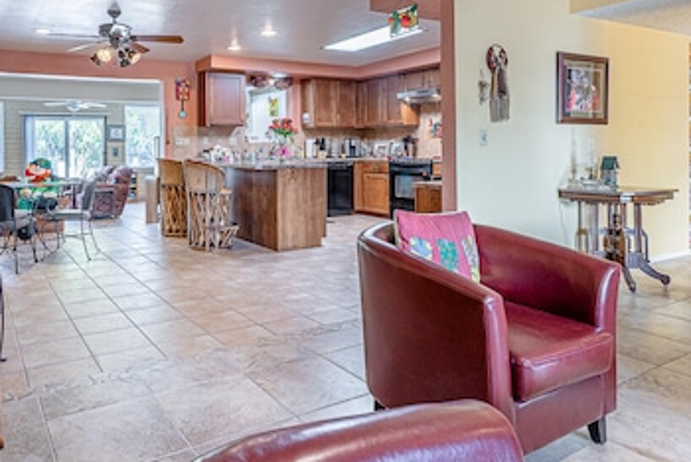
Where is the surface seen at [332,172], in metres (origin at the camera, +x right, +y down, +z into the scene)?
(-0.28, -1.00, 8.86)

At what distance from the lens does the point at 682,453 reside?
2.31 metres

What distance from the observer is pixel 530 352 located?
1.94 m

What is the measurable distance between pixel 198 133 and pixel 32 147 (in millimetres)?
5132

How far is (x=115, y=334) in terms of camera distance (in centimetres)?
304

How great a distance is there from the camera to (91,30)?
522 centimetres

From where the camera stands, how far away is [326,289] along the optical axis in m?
4.28

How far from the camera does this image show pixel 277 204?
5523 mm

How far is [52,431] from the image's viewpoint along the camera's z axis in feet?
6.58

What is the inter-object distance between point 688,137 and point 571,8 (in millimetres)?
2033

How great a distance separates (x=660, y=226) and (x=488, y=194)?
2355mm

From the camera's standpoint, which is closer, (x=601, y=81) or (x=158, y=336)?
(x=158, y=336)

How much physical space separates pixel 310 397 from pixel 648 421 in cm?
133

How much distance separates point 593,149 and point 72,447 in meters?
4.48

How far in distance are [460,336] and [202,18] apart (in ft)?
14.5

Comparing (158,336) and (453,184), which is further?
(453,184)

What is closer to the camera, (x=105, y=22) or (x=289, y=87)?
(x=105, y=22)

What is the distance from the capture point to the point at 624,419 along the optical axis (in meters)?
2.53

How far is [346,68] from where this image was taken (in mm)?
8382

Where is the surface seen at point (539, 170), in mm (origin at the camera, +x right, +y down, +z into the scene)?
(1430, -502, 4458)

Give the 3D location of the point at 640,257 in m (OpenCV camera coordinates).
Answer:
(2.17, 0.15, 4.69)

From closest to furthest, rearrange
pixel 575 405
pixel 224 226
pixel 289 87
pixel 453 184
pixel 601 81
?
pixel 575 405
pixel 453 184
pixel 601 81
pixel 224 226
pixel 289 87

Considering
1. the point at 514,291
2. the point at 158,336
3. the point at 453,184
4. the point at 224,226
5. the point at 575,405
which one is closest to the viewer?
the point at 575,405
